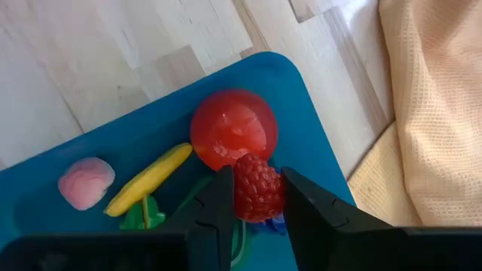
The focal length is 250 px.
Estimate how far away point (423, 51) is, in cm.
20.7
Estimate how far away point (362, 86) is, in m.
0.215
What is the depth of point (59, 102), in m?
0.152
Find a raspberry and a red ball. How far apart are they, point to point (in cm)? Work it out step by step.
Raspberry: pixel (258, 183), depth ≈ 9.5 cm
Red ball: pixel (233, 124), depth ≈ 13.8 cm
Gap in the image plane ≈ 2.6 cm
Depth gap = 13.8 - 9.5 = 4.3 cm
Distance = sqrt(gap in the image plane^2 + depth gap^2) = sqrt(2.6^2 + 4.3^2) = 5.0 cm
